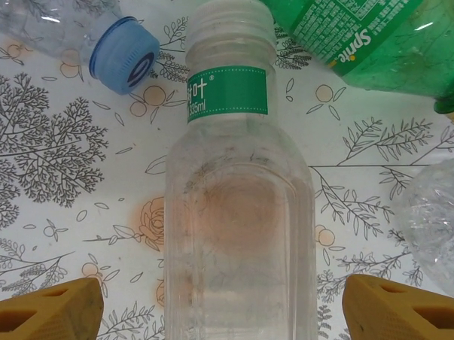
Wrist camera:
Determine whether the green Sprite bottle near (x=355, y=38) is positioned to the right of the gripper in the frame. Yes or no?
yes

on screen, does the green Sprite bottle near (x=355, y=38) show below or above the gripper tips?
The green Sprite bottle near (x=355, y=38) appears above the gripper tips in the photo.

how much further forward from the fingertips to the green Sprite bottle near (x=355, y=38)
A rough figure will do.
About 52 millimeters, forward only.

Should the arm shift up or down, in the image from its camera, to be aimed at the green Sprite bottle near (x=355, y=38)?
That's a move up.

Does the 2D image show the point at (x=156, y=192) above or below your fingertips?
The point at (x=156, y=192) appears above the fingertips in the 2D image.

